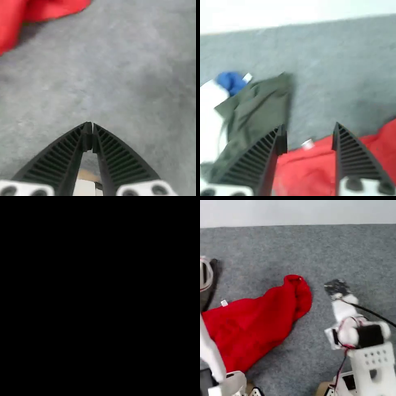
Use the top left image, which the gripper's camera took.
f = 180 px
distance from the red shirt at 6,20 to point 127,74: 15 centimeters
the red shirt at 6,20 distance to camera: 21 centimeters
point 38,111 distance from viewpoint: 23 centimeters
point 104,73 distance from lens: 23 centimeters
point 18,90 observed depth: 23 centimeters
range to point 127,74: 23 centimeters
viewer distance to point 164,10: 22 centimeters
